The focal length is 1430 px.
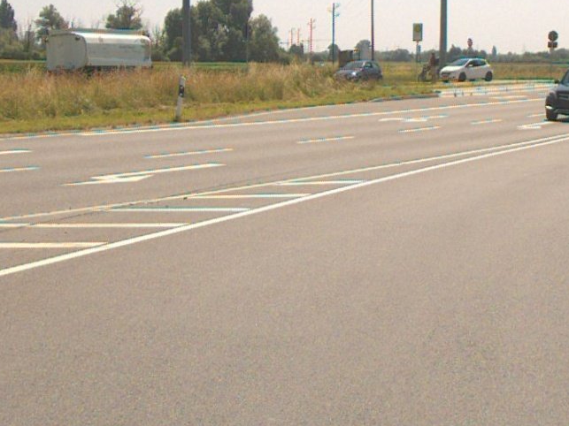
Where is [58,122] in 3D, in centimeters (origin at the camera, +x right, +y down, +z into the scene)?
(-491, -188, 3116)

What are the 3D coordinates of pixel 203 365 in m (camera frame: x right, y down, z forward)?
(-0.43, 0.77, 7.69)

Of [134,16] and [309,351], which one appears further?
[134,16]

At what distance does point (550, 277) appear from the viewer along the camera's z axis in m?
11.2

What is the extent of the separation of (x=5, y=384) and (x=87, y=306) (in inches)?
82.5

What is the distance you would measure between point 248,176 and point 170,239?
7.25 meters

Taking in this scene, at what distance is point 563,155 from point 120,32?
43303mm

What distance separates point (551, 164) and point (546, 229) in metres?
9.84

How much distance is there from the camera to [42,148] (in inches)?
941

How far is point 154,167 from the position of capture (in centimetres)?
2065

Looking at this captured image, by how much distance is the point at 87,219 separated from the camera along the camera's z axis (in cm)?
1406

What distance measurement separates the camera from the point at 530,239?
13.9 m

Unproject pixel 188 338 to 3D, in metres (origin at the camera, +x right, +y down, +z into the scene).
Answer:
(-0.56, 0.69, 8.37)

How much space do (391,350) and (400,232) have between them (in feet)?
19.1

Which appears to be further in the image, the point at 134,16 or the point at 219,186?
the point at 134,16

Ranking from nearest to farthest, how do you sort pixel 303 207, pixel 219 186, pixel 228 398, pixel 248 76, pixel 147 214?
1. pixel 228 398
2. pixel 147 214
3. pixel 303 207
4. pixel 219 186
5. pixel 248 76

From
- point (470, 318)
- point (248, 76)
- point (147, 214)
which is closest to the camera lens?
point (470, 318)

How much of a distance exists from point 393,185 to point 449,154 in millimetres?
7072

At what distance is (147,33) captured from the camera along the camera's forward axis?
228 feet

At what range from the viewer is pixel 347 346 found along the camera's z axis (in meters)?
8.26

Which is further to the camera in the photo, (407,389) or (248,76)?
(248,76)

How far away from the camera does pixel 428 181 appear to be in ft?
65.8

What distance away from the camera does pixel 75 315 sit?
29.0 feet
